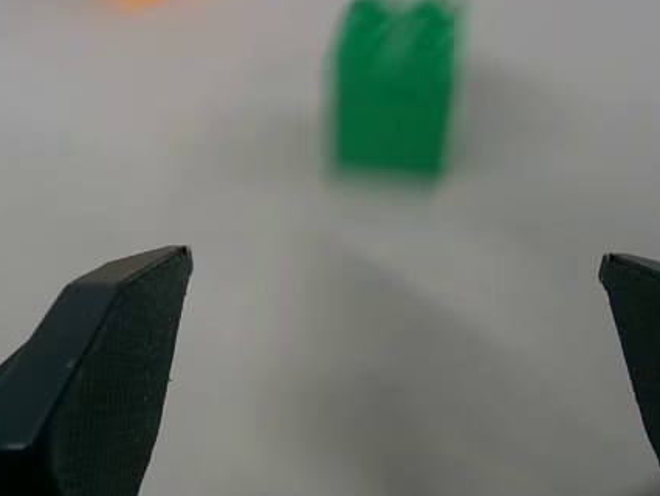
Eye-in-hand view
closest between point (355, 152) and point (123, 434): Point (123, 434)
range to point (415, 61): 0.152 m
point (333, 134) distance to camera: 0.181 m
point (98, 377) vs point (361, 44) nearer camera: Point (98, 377)
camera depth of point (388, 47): 0.155 m
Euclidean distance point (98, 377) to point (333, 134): 0.126 m
